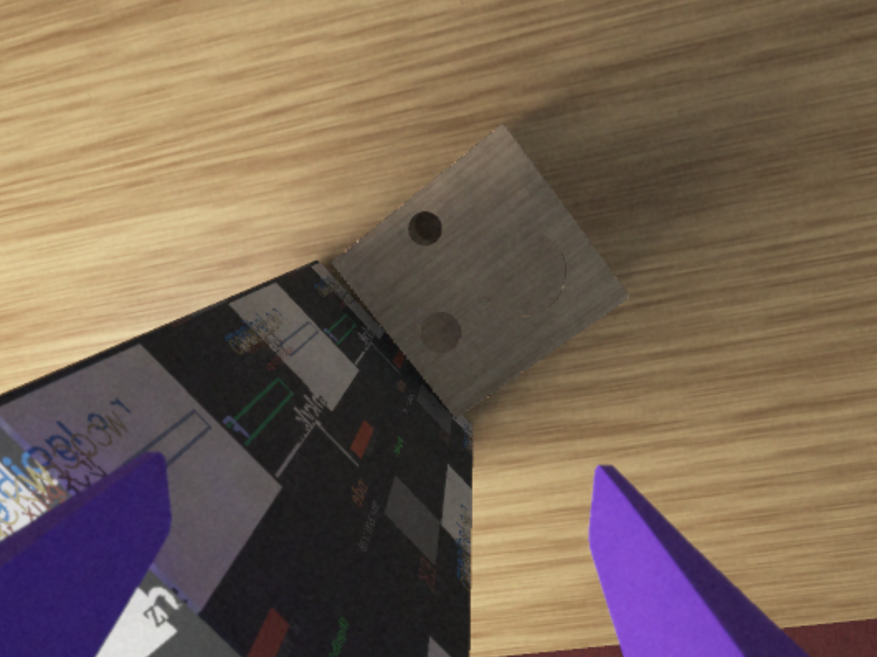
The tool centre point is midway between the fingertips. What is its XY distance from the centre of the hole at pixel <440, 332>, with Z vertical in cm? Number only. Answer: 1.3
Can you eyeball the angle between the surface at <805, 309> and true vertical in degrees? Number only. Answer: 90
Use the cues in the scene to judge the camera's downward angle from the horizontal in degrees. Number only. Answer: 77
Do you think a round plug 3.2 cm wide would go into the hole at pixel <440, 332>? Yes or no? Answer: No.
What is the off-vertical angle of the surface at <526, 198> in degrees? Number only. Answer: 90
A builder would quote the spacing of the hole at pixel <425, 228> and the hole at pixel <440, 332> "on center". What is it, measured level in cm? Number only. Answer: 5.2
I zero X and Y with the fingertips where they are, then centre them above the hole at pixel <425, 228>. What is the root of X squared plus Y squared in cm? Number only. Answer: 4.0
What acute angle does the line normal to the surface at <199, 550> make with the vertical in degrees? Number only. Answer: 90
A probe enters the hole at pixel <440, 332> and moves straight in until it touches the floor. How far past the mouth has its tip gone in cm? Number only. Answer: 0.8
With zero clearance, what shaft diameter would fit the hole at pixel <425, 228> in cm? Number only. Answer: 1.7
